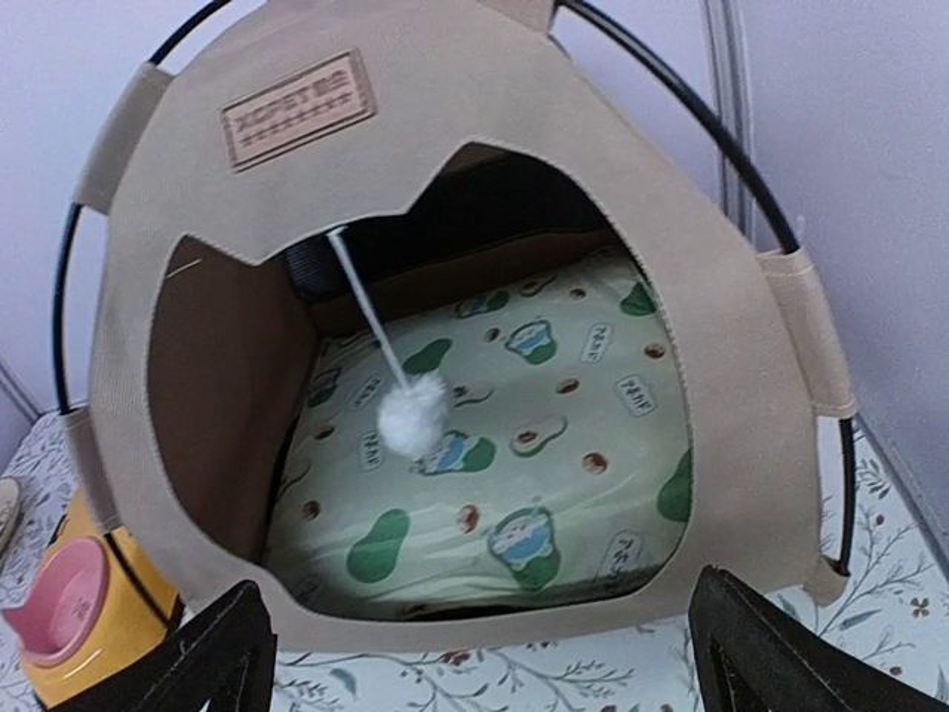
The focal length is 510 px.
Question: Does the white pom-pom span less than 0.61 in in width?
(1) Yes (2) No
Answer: (2)

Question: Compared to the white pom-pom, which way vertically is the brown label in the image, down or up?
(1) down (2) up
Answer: (2)

